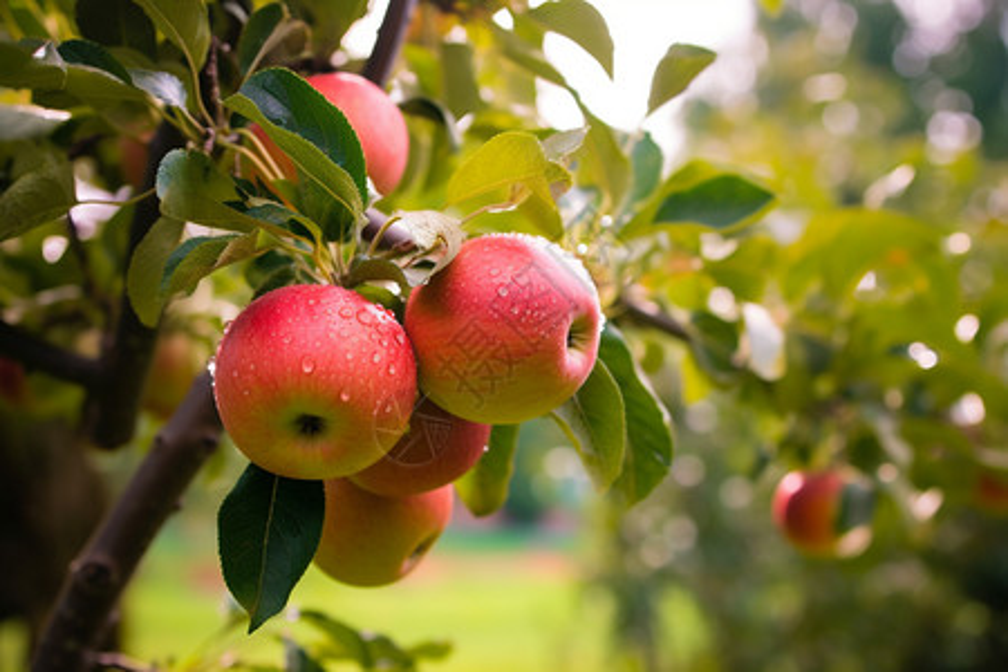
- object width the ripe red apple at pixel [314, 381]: 0.067 m
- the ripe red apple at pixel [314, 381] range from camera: 0.451 m
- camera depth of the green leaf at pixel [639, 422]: 0.582 m
